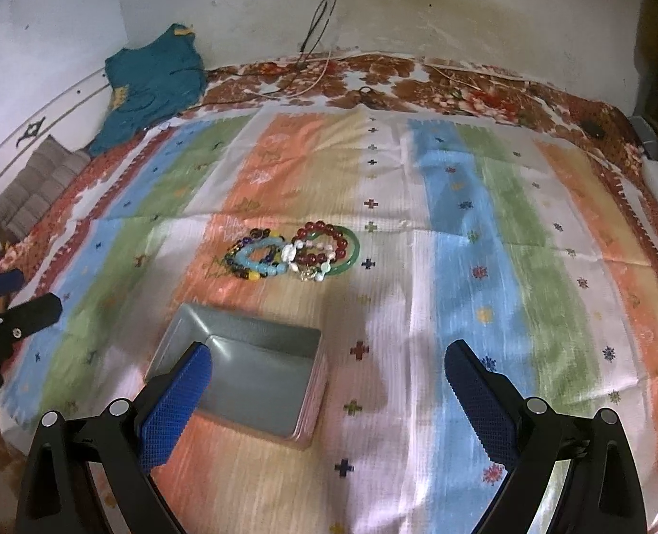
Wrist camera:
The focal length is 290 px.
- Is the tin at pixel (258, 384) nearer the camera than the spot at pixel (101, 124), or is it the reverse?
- the tin at pixel (258, 384)
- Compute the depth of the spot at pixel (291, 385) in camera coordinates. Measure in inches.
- 10.2 in
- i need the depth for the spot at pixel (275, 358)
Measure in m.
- 0.275 m
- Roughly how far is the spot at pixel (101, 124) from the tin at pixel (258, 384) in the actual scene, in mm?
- 1133 mm
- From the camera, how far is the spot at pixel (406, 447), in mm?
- 209 mm
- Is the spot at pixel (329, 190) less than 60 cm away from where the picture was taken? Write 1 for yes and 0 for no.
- 1
